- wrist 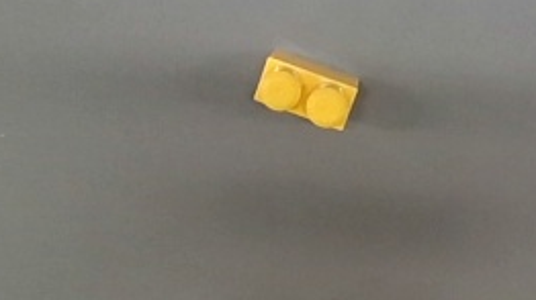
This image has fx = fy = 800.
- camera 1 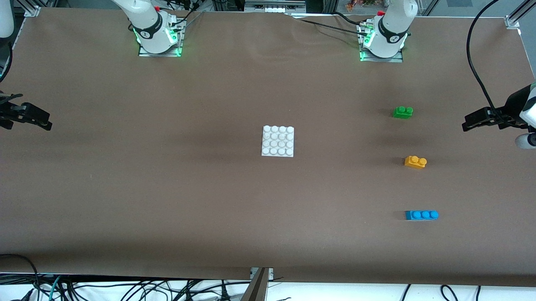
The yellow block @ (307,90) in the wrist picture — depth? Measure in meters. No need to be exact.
0.52 m
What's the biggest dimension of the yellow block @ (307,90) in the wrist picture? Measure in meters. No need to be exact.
0.06 m
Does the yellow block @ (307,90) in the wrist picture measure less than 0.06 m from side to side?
yes
